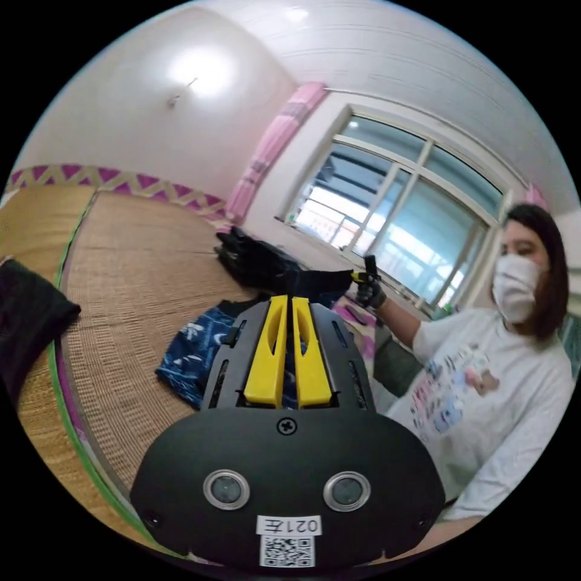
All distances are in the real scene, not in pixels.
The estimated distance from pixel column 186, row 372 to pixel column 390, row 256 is one thousand eight hundred thirteen millimetres.
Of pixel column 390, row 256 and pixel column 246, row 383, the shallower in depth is pixel column 246, row 383.
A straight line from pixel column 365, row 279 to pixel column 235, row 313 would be four hundred three millimetres long.
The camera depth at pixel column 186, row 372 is two hundred thirty-seven millimetres.
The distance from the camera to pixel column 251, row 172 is one thousand six hundred sixty-nine millimetres.
